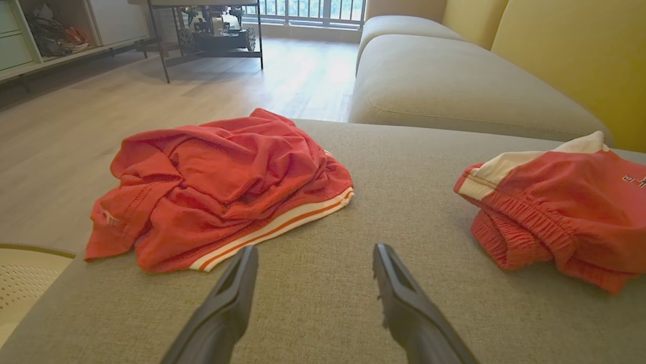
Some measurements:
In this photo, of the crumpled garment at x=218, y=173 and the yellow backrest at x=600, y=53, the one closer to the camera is the crumpled garment.
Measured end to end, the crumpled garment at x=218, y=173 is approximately 22.6 cm.
